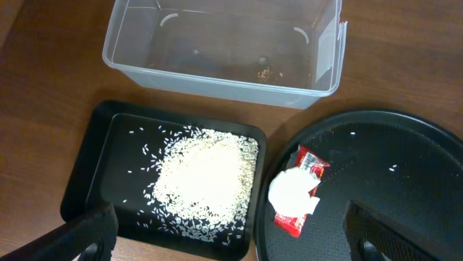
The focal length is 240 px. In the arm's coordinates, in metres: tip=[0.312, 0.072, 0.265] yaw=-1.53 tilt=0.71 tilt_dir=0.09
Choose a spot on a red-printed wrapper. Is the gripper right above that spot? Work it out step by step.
Red-printed wrapper: at (290, 224)
Where the gripper would land: (238, 197)
Error right in the image ≈ 0.076 m
Error up in the image ≈ -0.037 m
Image right, in the arm's axes = (cos(yaw), sin(yaw)) = (cos(-1.53), sin(-1.53)) = (0.041, -0.999)
Image up, in the arm's axes = (-sin(yaw), cos(yaw)) = (0.999, 0.041)
Move = error right × image right + error up × image up = 0.076 × (0.041, -0.999) + (-0.037) × (0.999, 0.041) = (-0.034, -0.077) m
New position = tip + move = (0.312, 0.072) + (-0.034, -0.077) = (0.278, -0.005) m
Distance to move = √((-0.034)² + (-0.077)²) = 0.084 m
Lined up (within 0.02 m)? 0.084 ≥ 0.02, so no
